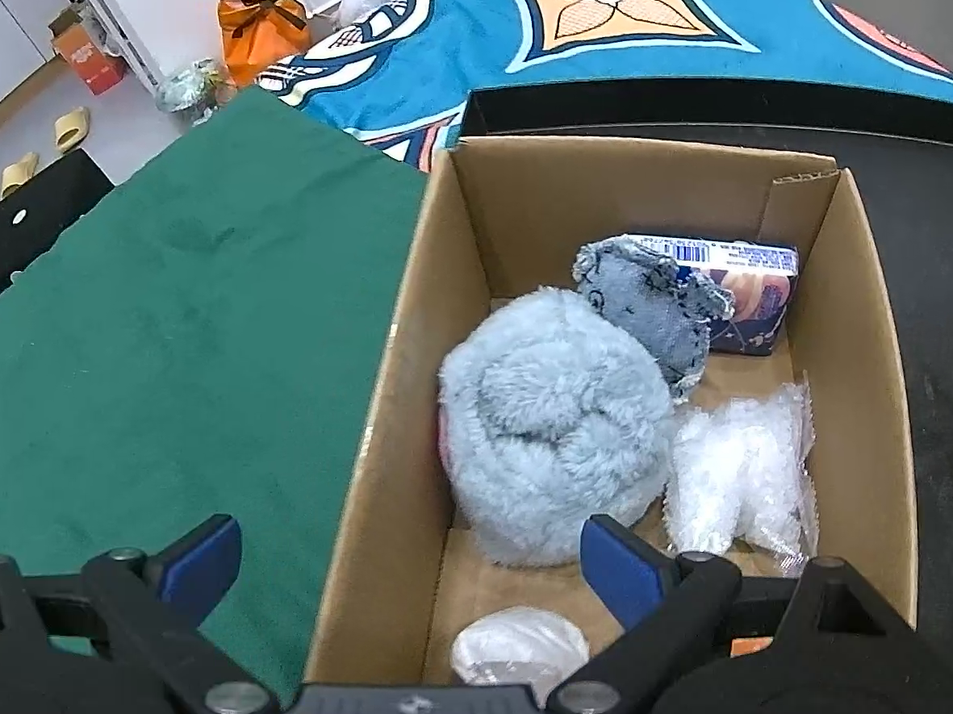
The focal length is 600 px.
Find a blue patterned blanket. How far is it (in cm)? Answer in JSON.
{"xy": [583, 18], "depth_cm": 37.2}
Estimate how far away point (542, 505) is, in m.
0.168
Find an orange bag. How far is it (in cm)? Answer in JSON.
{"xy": [261, 31], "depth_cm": 101.7}
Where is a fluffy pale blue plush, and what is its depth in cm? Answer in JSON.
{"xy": [551, 430], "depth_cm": 17.4}
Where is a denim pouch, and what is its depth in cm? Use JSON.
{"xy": [656, 309], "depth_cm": 18.6}
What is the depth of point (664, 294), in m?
0.184
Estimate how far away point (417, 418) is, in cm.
18.0
